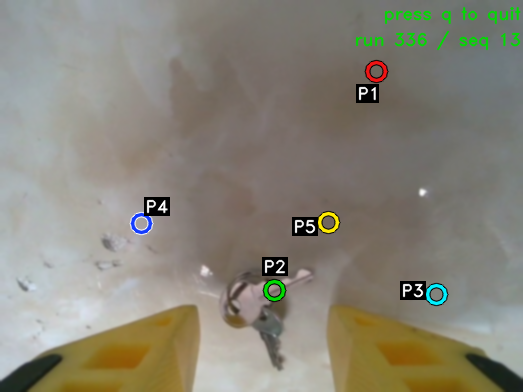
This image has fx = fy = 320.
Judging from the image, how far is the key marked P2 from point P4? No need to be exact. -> 46 millimeters
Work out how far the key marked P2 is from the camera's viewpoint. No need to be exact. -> 97 millimeters
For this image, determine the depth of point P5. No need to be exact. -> 86 millimeters
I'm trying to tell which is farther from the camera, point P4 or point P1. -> point P4
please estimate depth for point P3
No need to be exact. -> 88 millimeters
